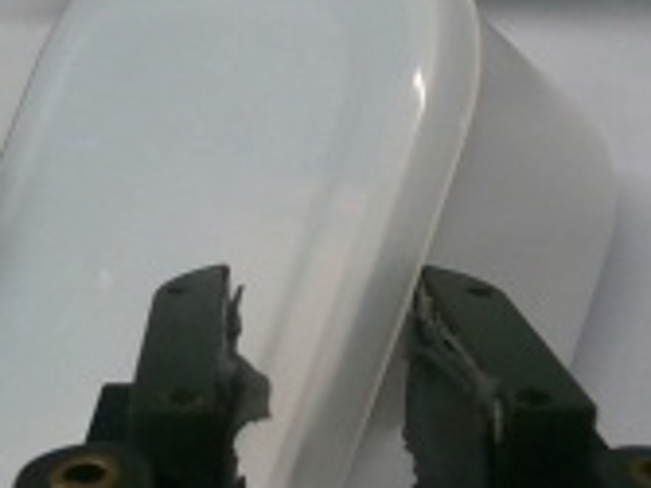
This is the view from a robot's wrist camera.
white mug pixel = no white mug in this image
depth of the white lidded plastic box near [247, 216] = 0.12 metres
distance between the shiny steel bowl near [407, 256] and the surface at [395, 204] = not in the image
